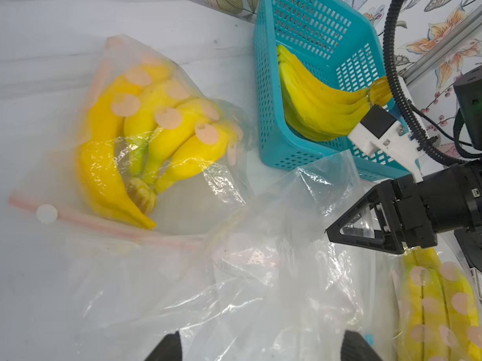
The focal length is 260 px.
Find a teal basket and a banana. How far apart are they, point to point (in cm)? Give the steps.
Teal basket: pixel (304, 19), depth ~ 50.7 cm
Banana: pixel (176, 120), depth ~ 25.0 cm
Gap in the image plane ~ 30.0 cm
Depth gap = 50.7 - 25.0 = 25.7 cm
Total distance = sqrt(gap in the image plane**2 + depth gap**2) = sqrt(30.0**2 + 25.7**2) = 39.5 cm
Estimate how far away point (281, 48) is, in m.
0.37
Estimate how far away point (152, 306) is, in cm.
26.1
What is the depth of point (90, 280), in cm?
24.4
